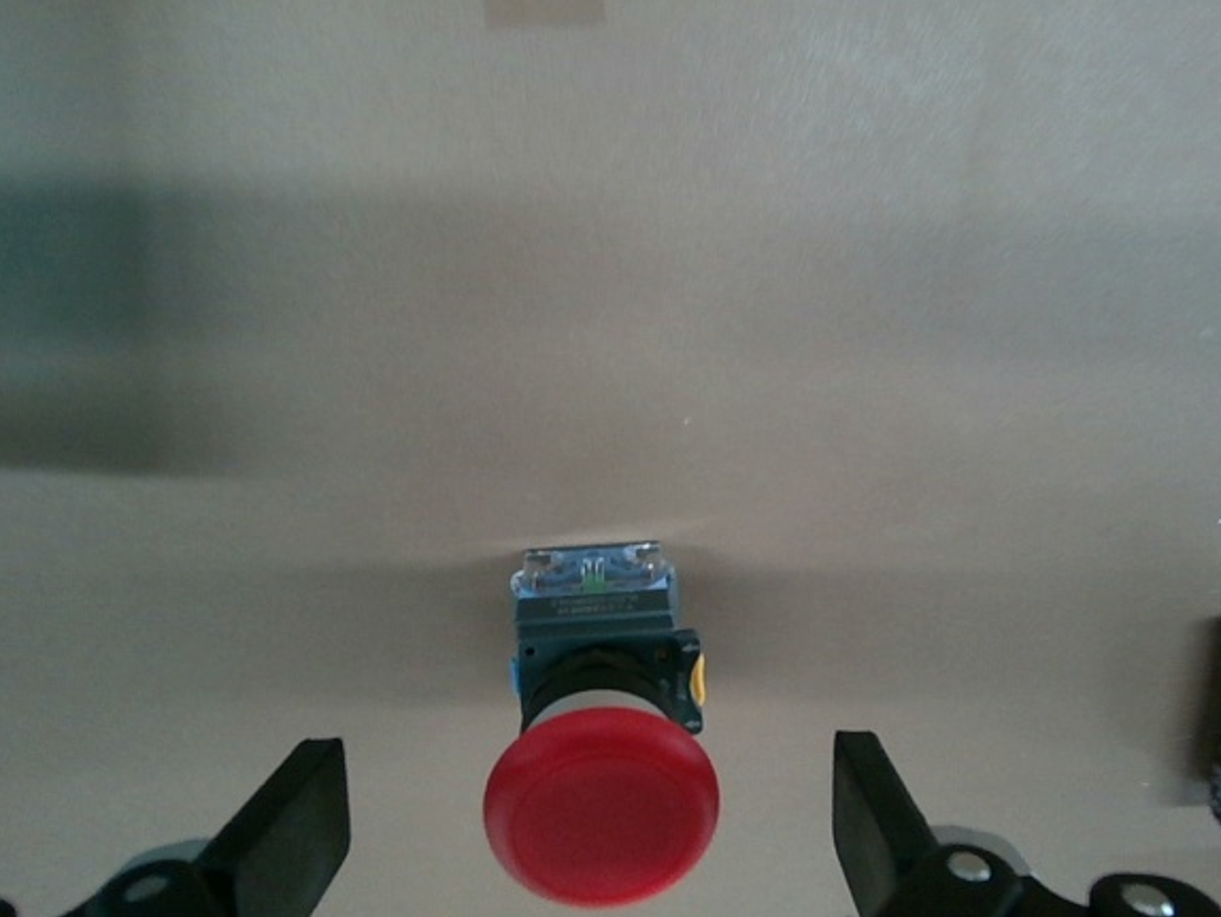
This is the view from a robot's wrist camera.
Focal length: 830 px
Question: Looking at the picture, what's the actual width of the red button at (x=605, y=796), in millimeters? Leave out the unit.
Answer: 37

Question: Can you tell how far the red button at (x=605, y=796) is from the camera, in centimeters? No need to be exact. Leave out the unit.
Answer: 13

